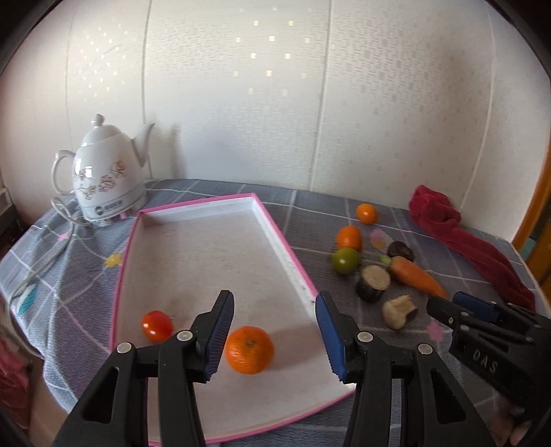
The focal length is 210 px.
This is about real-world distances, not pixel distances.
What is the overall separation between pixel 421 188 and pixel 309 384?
39.7 centimetres

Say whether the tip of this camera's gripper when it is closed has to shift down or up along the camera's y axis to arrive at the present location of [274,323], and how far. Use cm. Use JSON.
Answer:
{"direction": "down", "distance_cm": 4.5}

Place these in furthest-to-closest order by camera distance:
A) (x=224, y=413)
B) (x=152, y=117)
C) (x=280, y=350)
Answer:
1. (x=152, y=117)
2. (x=280, y=350)
3. (x=224, y=413)

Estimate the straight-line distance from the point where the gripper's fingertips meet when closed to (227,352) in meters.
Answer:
0.059

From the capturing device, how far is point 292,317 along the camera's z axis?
0.196 metres

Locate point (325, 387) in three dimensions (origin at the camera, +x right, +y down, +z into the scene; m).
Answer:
(0.043, 0.123, 0.141)

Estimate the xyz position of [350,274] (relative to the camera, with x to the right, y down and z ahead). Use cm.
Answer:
(9.4, 4.3, 24.8)

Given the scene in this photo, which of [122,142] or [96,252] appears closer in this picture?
[96,252]

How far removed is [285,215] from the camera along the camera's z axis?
1.125 feet

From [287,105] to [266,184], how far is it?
0.564 feet

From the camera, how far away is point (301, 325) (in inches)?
7.51

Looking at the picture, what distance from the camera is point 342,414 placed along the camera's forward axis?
121mm

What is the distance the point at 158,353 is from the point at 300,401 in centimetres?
12.4

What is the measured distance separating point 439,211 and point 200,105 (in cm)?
50.0

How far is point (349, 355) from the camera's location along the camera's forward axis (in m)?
0.068

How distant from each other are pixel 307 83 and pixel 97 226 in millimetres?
458

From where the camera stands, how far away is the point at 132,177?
301mm

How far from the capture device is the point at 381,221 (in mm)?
356

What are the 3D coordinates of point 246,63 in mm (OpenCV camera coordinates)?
(-51, -325, 286)

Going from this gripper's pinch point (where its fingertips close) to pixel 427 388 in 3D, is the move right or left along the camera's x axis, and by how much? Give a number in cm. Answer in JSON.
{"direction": "right", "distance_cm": 5.0}

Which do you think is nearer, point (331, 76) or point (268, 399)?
point (268, 399)

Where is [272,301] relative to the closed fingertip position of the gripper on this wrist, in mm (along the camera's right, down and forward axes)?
(-1, 28, 81)

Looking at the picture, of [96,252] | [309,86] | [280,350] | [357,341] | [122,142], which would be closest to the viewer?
[357,341]

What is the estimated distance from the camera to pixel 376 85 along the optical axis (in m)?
0.274

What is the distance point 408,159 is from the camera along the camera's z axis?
345mm

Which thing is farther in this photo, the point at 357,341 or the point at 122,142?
the point at 122,142

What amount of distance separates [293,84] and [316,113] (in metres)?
0.071
